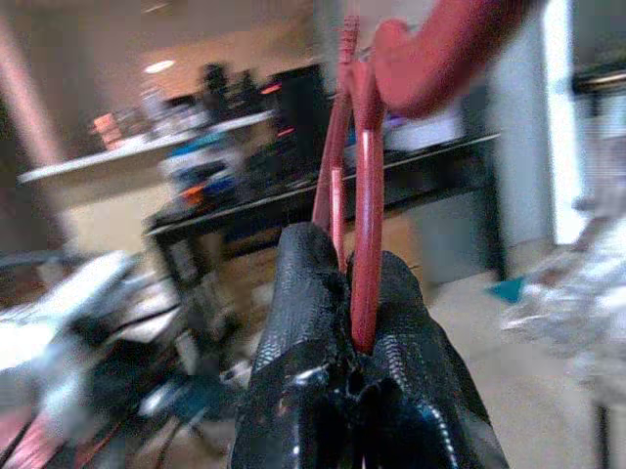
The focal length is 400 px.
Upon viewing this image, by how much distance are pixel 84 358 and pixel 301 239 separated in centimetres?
24.5

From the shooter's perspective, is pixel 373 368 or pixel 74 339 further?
pixel 74 339

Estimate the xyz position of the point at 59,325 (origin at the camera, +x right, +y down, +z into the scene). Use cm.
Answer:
(-16.9, 6.2, 26.2)

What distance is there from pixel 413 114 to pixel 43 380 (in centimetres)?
28.9

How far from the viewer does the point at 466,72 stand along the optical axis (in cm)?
5.4

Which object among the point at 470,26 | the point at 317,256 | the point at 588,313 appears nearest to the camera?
the point at 470,26

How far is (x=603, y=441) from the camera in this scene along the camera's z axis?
72.7 centimetres

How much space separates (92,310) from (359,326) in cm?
27.3

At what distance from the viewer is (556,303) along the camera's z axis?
1.600 feet

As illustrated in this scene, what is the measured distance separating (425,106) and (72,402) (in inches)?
11.35

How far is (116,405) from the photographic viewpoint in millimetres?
264

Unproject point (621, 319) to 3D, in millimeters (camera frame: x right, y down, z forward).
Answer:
(320, 89, 406)

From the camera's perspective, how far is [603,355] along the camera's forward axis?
0.464 meters

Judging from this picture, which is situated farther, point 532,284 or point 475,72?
point 532,284

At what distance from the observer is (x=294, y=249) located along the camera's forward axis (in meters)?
0.083

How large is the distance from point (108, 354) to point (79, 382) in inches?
0.92

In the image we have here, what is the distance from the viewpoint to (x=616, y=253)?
1.291 feet

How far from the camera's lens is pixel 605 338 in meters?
0.441

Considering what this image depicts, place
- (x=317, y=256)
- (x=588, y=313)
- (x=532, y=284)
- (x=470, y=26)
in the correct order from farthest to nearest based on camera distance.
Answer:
1. (x=532, y=284)
2. (x=588, y=313)
3. (x=317, y=256)
4. (x=470, y=26)

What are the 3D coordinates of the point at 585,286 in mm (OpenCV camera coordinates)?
(302, 60, 434)

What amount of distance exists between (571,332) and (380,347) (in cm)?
53.4

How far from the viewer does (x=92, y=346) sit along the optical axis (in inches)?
10.57
